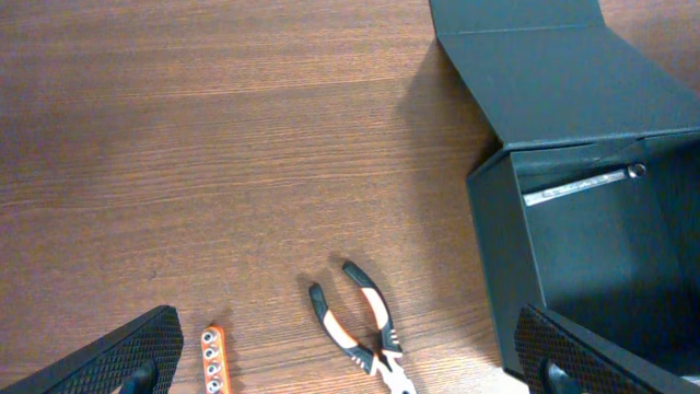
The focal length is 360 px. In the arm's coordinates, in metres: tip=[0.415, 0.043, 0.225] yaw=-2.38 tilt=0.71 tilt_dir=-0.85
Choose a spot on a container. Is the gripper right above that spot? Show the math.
Container: at (613, 263)
Spot straight below the gripper: (339, 299)
Gap right in the picture ≈ 0.267 m
Gap up in the picture ≈ 0.036 m
Picture right, in the arm's axes = (cos(yaw), sin(yaw)) = (cos(-2.38), sin(-2.38)) = (-0.724, -0.690)
Picture up, in the arm's axes = (-sin(yaw), cos(yaw)) = (0.690, -0.724)
Move = gap right × picture right + gap up × picture up = 0.267 × (-0.724, -0.690) + 0.036 × (0.690, -0.724) = (-0.168, -0.210) m
New position = tip + move = (0.415, 0.043) + (-0.168, -0.210) = (0.247, -0.167) m
Distance to move = √((-0.168)² + (-0.210)²) = 0.269 m
Lined up (within 0.02 m)? 0.269 ≥ 0.02, so no
